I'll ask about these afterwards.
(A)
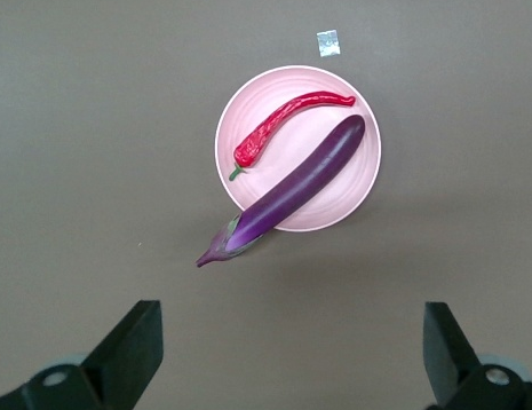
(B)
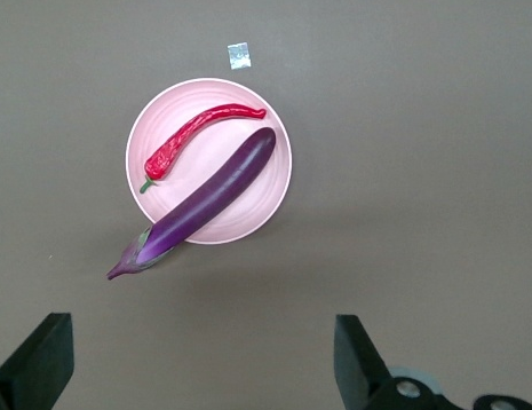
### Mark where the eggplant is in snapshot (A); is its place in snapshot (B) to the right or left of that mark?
left

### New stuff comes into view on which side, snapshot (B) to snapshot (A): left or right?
left

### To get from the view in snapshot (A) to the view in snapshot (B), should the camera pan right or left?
right

